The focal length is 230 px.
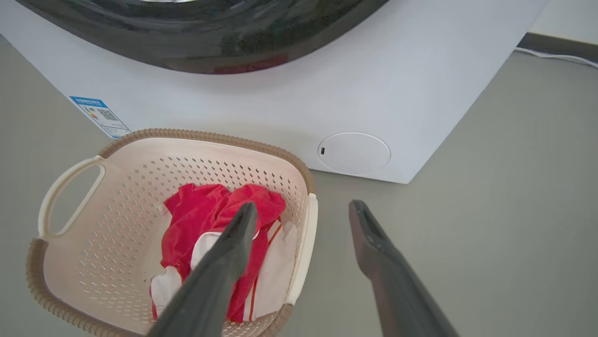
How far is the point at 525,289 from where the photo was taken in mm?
345

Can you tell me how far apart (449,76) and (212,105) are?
0.998 ft

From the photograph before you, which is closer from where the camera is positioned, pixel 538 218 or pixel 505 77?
pixel 538 218

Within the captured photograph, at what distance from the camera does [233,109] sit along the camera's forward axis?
334mm

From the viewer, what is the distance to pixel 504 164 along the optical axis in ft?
1.475

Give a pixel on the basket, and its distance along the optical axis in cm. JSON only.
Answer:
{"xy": [117, 219], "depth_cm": 34.9}

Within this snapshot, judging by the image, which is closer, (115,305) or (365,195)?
(115,305)

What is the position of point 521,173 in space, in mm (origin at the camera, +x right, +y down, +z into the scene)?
(437, -26, 438)

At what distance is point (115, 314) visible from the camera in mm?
289

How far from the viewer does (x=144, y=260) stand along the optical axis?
37.9cm

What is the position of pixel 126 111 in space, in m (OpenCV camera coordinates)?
(-0.287, -0.124, 0.376)

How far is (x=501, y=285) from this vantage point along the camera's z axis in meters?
0.352

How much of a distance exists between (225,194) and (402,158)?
0.296 meters

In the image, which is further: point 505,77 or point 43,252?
point 505,77

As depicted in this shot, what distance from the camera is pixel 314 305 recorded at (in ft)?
1.172

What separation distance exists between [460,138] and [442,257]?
26.6cm

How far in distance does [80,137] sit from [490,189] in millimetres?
879

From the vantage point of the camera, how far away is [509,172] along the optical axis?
44.1cm
